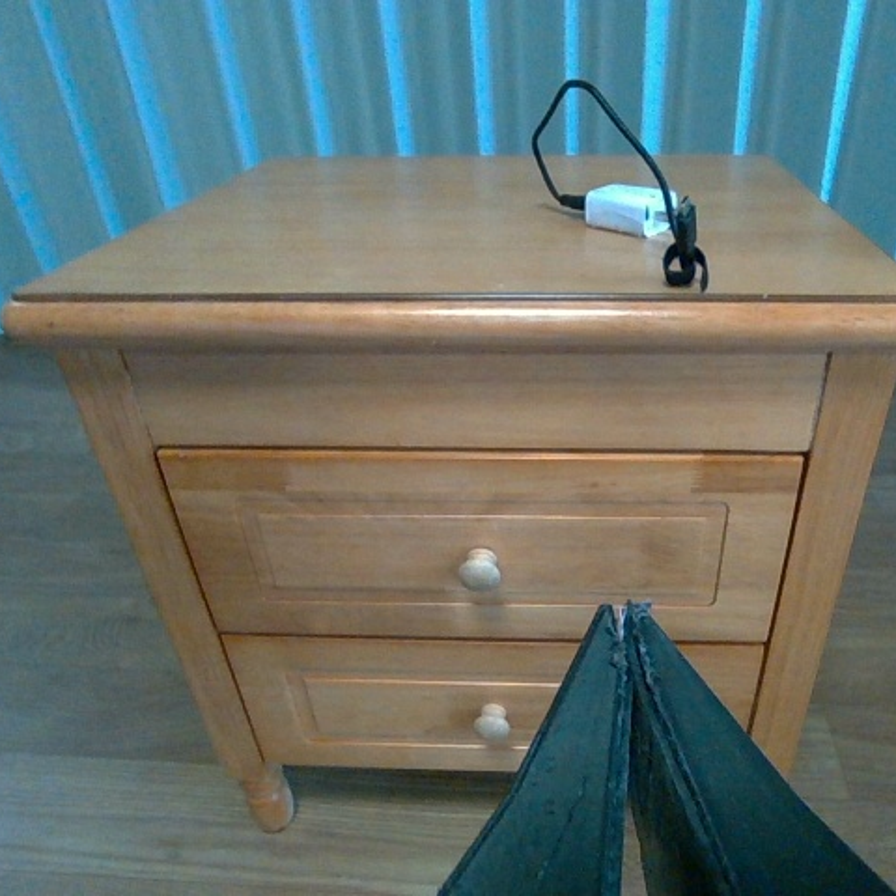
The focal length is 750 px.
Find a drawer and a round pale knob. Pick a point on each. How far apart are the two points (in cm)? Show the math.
Drawer: pixel (310, 542), depth ≈ 45.8 cm
Round pale knob: pixel (480, 568), depth ≈ 43.9 cm
Difference in the image plane ≈ 10.7 cm
Depth difference = 45.8 − 43.9 = 1.9 cm
Total distance = √(difference in the image plane² + depth difference²) = √(10.7² + 1.9²) = 10.9 cm
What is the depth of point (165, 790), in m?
0.685
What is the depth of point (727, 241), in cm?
44.4
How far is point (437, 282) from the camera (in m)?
0.386
